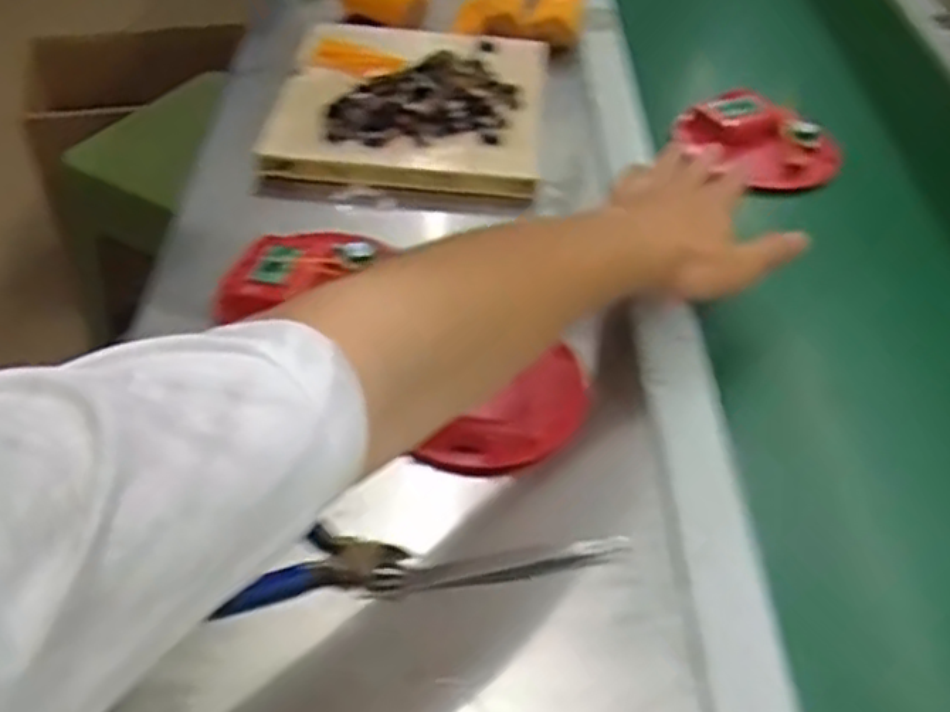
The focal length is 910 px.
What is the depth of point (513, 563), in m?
0.44
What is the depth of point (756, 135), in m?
0.69
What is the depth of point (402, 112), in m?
0.70
